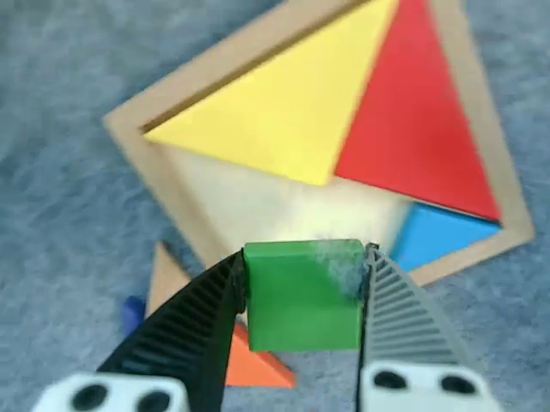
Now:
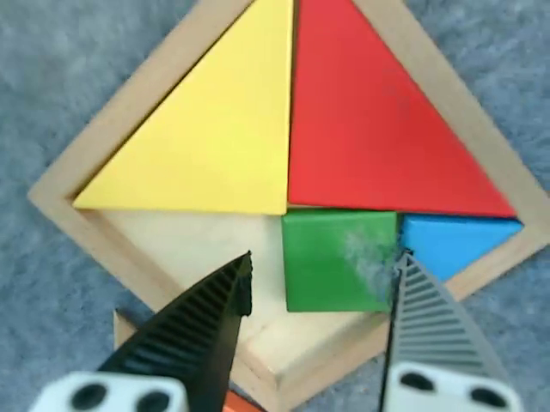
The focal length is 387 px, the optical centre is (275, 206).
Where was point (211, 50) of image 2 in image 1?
[311, 35]
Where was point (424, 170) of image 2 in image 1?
[452, 169]
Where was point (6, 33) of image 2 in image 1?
out of view
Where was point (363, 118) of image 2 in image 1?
[418, 119]
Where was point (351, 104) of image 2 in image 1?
[412, 105]
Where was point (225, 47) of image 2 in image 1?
[323, 36]
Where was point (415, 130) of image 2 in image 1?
[455, 137]
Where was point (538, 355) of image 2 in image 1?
[492, 328]
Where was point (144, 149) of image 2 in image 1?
[229, 108]
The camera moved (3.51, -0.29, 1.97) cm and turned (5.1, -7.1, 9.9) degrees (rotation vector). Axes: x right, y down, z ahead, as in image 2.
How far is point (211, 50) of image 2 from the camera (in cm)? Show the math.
Same point in image 1: (311, 35)
Lens distortion: small
Without the rotation = (311, 35) rotated by (-5.1, 7.1, -9.9) degrees = (331, 65)
Shift in x = 331 − 211 = 120 px
Pixels from centre = 331 − 275 = 56 px
Depth = (focal length × move right − pixels from centre × move ahead) / shift = (387 × 3.51 − 56 × 1.97) / 120 = (1358.37 − 110.32) / 120 = 1248.05 / 120 = 10.4 cm
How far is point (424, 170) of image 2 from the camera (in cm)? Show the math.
Same point in image 1: (452, 169)
Lens distortion: small
Without the rotation = (452, 169) rotated by (-5.1, 7.1, -9.9) degrees = (505, 166)
Shift in x = 505 − 424 = 81 px
Pixels from centre = 505 − 275 = 230 px
Depth = (focal length × move right − pixels from centre × move ahead) / shift = (387 × 3.51 − 230 × 1.97) / 81 = (1358.37 − 453.1) / 81 = 905.27 / 81 = 11.2 cm
